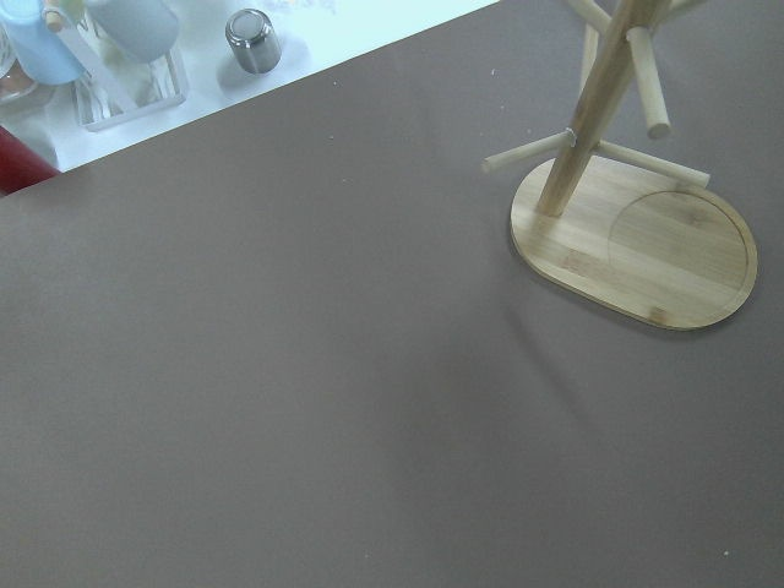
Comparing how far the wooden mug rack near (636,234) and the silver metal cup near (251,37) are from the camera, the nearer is the wooden mug rack.
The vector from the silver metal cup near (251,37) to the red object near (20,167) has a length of 12 in.
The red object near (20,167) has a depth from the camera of 24 in.
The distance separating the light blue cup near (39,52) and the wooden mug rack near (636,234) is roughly 25 in.
